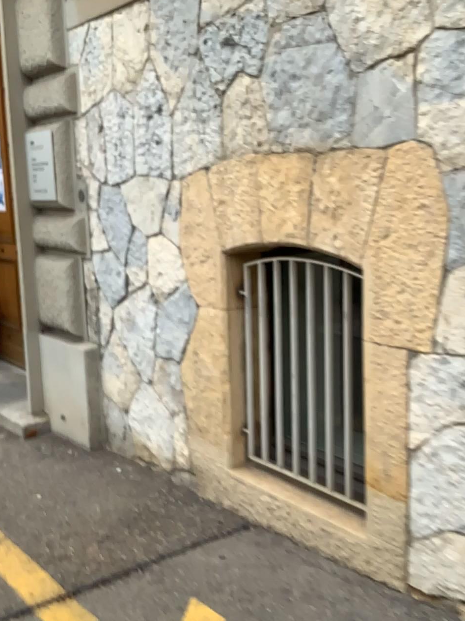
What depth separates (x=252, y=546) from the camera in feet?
10.7

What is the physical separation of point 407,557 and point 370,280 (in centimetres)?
95

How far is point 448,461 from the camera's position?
2534 mm

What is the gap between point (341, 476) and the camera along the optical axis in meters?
3.52

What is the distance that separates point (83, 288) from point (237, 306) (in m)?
1.40

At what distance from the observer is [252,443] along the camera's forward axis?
11.9 feet

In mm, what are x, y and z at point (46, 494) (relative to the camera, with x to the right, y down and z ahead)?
(-938, 928, 4017)

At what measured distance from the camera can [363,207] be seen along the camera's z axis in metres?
2.70

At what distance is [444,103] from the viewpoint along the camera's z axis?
2.39m

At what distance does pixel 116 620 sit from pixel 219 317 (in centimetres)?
136

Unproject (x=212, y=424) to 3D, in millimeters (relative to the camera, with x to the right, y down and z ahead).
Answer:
(-95, 532, 3705)

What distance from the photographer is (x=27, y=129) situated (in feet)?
16.2

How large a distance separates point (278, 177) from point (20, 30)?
2.61 metres

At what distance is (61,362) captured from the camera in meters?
4.76

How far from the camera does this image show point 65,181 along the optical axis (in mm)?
4632

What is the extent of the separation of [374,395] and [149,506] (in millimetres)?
1503

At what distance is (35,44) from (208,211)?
2064mm

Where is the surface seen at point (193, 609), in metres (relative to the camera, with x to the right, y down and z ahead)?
(-0.13, 0.99, 2.64)
